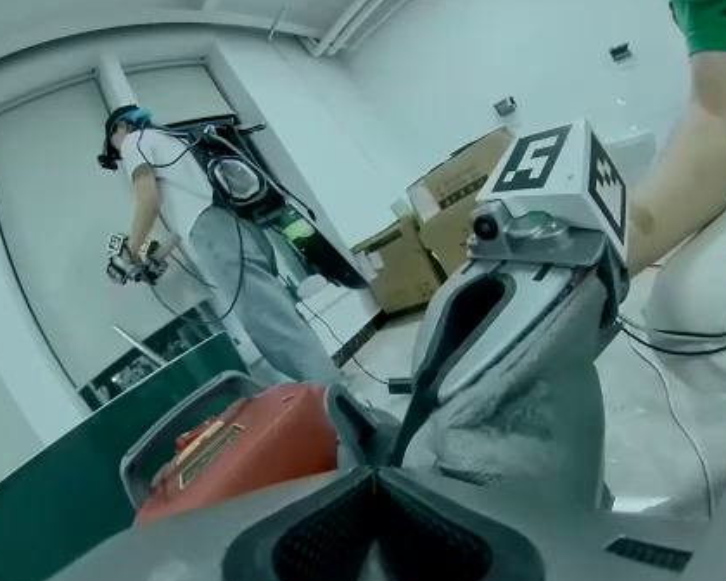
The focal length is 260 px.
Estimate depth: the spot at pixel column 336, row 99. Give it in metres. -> Around 2.220 metres.
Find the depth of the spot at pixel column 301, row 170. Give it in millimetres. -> Close to 1707 millimetres.
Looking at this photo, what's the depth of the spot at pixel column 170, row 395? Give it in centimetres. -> 46.3 centimetres from the camera.
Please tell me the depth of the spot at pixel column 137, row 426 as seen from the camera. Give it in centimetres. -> It's roughly 37.9 centimetres from the lens.
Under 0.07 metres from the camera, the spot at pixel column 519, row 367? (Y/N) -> N.
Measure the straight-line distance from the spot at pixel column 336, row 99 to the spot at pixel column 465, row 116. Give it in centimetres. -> Best guess: 117.3 centimetres.
